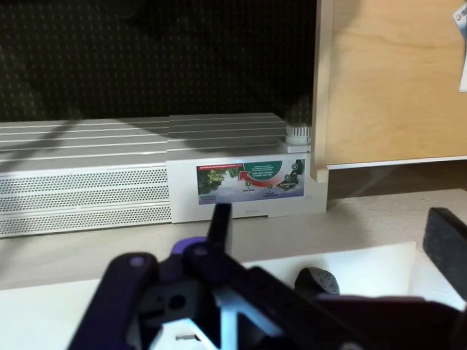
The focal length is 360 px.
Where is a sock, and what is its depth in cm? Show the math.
Pixel: (316, 281)
Endpoints: (294, 282), (336, 279)
Apparent size = sqrt((336 - 294)**2 + (282 - 279)**2) = 42 px
True size ~ 6.3 cm
Depth = focal length * true size / apparent size = 360 * 6.3 / 42 = 54.0 cm
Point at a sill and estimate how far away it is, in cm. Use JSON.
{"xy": [227, 137], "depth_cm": 78.5}
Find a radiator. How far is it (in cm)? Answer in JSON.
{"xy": [62, 194], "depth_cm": 60.1}
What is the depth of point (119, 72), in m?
1.092
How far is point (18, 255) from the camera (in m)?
0.569
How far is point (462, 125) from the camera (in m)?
0.616
